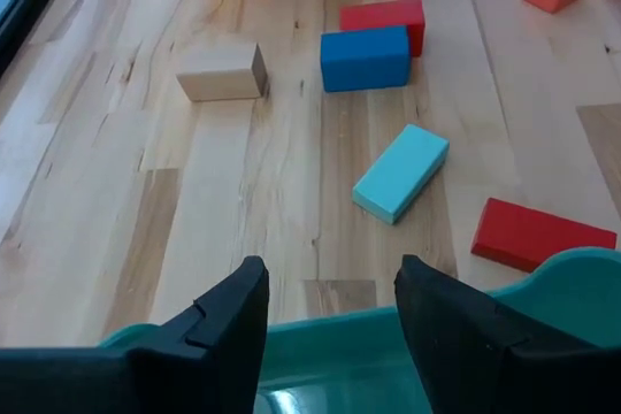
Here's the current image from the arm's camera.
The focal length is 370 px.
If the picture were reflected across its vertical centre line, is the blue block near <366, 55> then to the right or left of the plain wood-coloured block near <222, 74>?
left
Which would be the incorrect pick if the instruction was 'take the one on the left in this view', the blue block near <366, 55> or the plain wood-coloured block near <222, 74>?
the blue block
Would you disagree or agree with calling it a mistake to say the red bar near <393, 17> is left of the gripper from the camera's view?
agree
